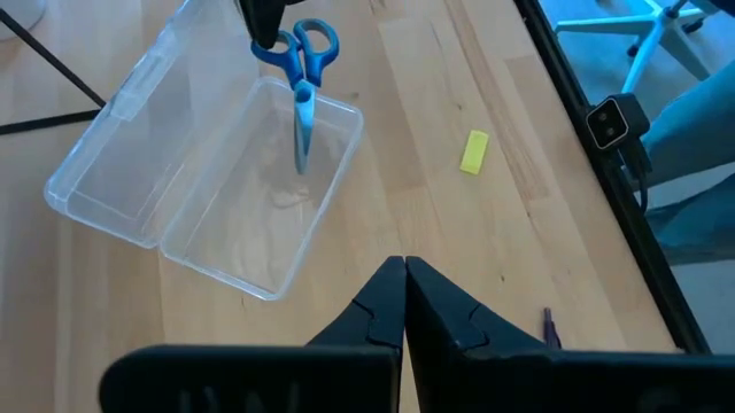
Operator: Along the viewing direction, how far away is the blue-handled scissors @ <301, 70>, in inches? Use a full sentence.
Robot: The range from the camera to the blue-handled scissors @ <301, 70> is 12.0in.
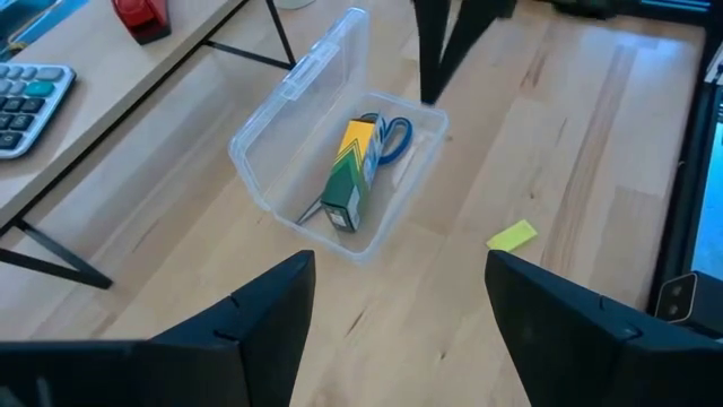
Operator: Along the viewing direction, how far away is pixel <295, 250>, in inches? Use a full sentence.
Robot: The range from the camera to pixel <295, 250> is 16.5in.
